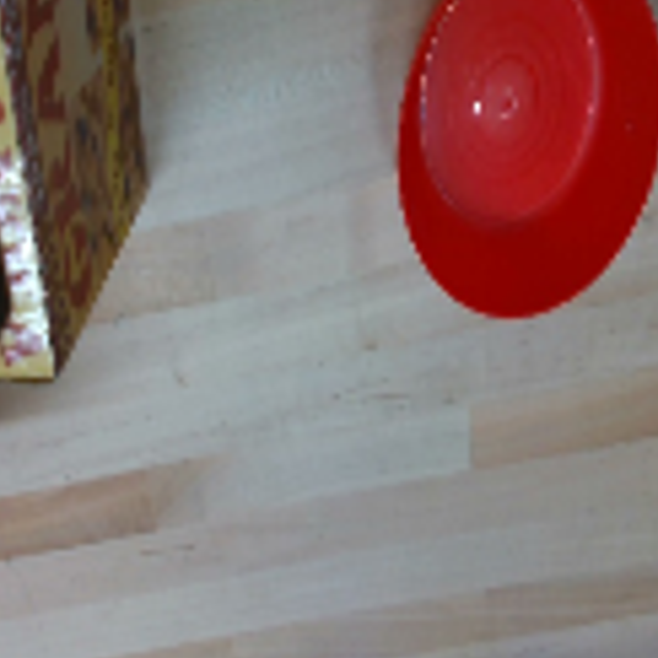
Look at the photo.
- The point at x=520, y=558 vs the point at x=40, y=137: is the first one farther from the camera?
- yes
- Is the point at x=380, y=304 nearer than 60 centimeters to the camera or not?
- yes
- dist the point at x=520, y=558 to the point at x=299, y=585?
- approximately 14.5 centimeters
- What depth would a depth sensor at the camera report for the point at x=266, y=191?
- approximately 34.4 centimeters
- Which one is closer up, the point at x=466, y=35 or the point at x=299, y=585?
- the point at x=466, y=35
- Please report the distance between the lens and the point at x=191, y=515.
- approximately 41.7 centimeters
- What's the as-the-crow-flies distance from the point at x=466, y=35 to the point at x=266, y=191?
- approximately 11.3 centimeters
